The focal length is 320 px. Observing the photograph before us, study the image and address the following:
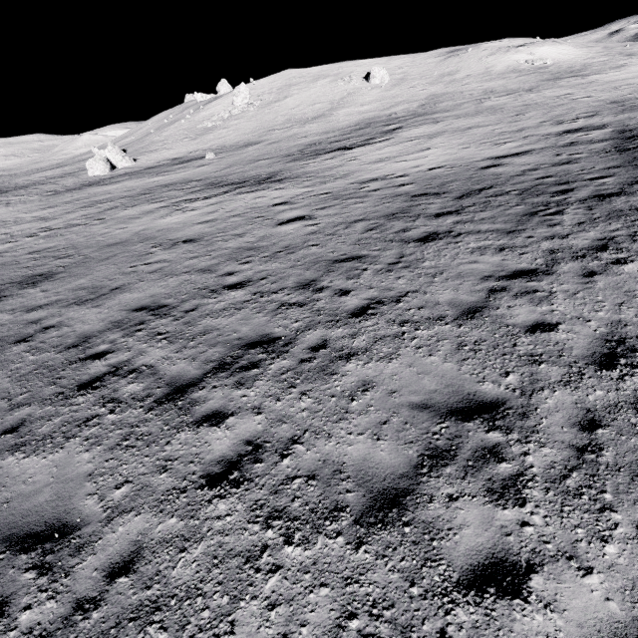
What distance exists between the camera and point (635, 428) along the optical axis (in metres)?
3.87

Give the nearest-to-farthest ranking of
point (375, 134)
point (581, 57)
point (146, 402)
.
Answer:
point (146, 402) < point (375, 134) < point (581, 57)

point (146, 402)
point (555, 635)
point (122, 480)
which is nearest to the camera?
point (555, 635)

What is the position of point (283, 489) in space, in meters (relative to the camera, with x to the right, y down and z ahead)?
(-0.44, 2.15, 4.00)

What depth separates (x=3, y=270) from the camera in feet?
48.9

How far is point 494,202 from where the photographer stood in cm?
1106

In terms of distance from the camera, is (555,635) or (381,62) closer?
(555,635)

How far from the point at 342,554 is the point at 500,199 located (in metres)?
12.0

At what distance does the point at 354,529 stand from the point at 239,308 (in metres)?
5.75

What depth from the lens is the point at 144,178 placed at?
3294cm

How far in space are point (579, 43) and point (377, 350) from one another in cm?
9108

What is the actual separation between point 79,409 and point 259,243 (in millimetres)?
7742

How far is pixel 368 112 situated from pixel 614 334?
45730 mm

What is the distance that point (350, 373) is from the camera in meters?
5.48

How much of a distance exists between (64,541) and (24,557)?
454 millimetres

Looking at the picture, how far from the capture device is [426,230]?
10.1 m

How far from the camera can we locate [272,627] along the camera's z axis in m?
2.95

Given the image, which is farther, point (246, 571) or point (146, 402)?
point (146, 402)

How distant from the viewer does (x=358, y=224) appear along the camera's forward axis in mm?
11664

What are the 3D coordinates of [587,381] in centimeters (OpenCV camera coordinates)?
(382, 89, 453)

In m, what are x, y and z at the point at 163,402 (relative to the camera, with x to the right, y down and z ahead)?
(-2.77, 1.49, 5.70)

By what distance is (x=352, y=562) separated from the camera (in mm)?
3254
